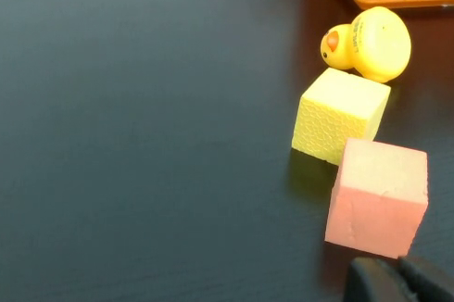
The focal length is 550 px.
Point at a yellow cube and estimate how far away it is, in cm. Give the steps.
Pixel: (340, 113)
Opposite edges: (324, 159), (352, 74)
Apparent size = √((352 - 324)² + (159 - 74)²) = 89 px
Physical size ≈ 4.7 cm
Distance = focal length · physical size / apparent size = 550 · 4.7 / 89 = 29.0 cm
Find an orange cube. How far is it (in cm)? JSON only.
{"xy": [377, 196], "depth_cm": 22.5}
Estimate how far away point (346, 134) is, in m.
0.271
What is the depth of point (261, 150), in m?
0.295
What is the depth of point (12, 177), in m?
0.282
